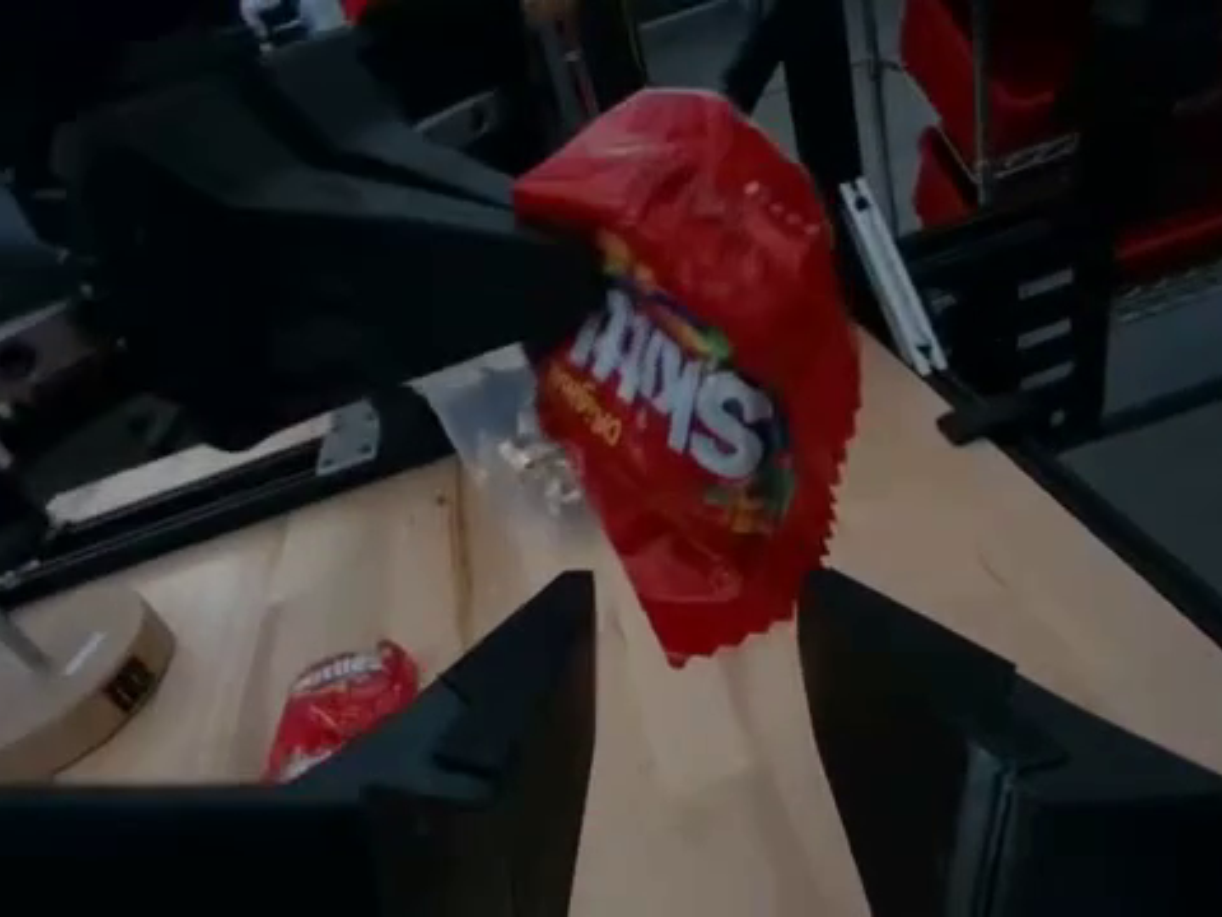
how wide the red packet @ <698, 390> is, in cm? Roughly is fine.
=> 5 centimetres
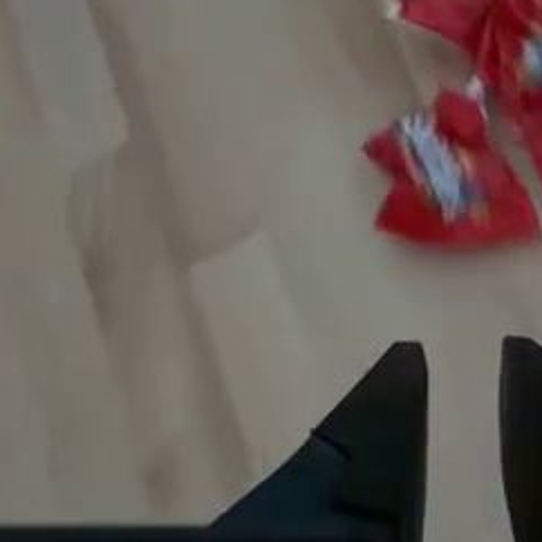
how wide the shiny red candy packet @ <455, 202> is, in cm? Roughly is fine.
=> 6 centimetres
